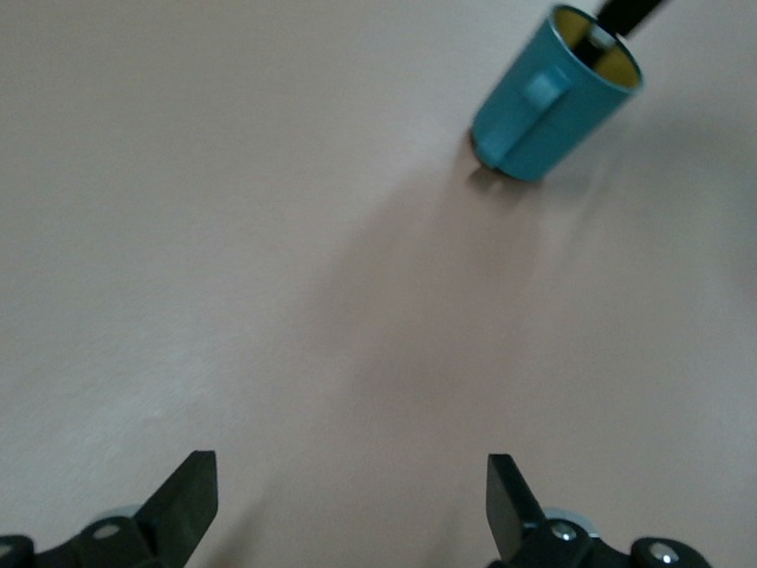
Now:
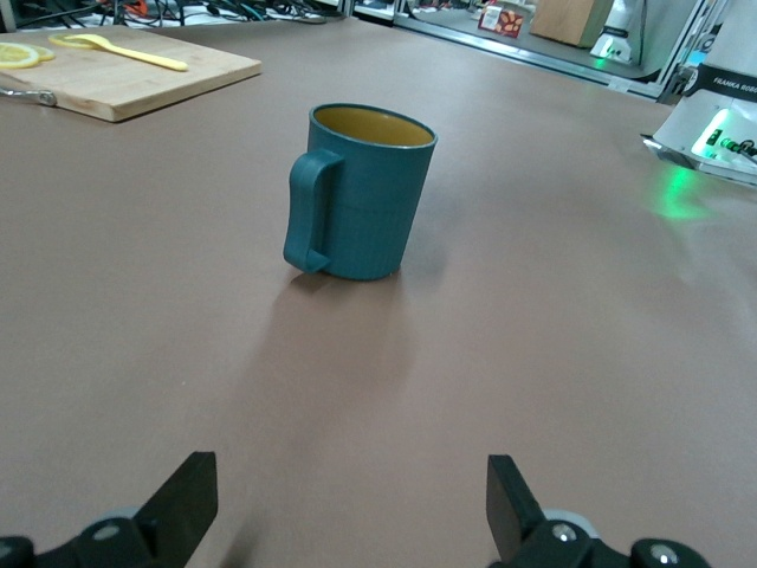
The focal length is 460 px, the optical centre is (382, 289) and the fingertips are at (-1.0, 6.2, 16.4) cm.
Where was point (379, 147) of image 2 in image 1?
[599, 80]
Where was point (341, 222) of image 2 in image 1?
[537, 134]
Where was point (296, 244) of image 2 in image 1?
[496, 146]
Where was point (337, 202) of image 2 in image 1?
[546, 119]
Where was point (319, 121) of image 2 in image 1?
[559, 30]
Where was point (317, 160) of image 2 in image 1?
[552, 81]
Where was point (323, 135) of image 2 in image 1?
[559, 50]
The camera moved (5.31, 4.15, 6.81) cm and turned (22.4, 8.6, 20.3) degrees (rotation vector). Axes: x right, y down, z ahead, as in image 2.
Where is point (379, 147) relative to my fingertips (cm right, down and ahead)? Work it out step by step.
In image 1: (599, 80)
Lens distortion: small
Corrected for the turn = (599, 80) rotated by (-22.4, -8.6, -20.3) degrees = (459, 234)
Shift in y = 234 − 147 = 87 px
Pixels from centre = 234 − 289 = -55 px
Depth = (focal length × move down − pixels from centre × move ahead) / shift = (460 × 4.15 − (-55) × 6.81) / 87 = (1909 − (-374.55)) / 87 = 2283.55 / 87 = 26.2 cm
Right of the camera = (x − centre x) × depth / focal length = (379 − 382) × 26.2 / 460 = -0.2 cm
Down from the camera = (y − centre y) × depth / focal length = (147 − 289) × 26.2 / 460 = -8.1 cm
From the fingertips = (right, down, depth) − fingertips = (-0.2, -8.1, 26.2) − (-1.0, 6.2, 16.4) = (0.8, -14.3, 9.8) cm
Between the fingers? no
